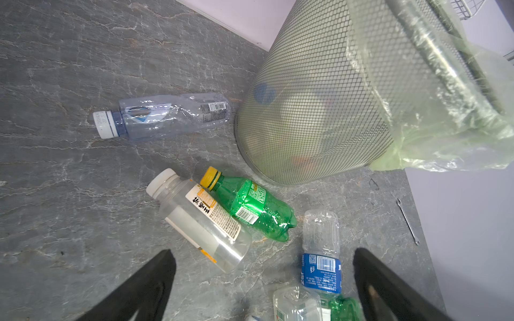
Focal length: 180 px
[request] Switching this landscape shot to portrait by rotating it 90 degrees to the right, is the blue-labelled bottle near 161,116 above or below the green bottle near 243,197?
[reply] above
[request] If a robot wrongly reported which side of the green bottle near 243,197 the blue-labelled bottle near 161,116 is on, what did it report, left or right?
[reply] right
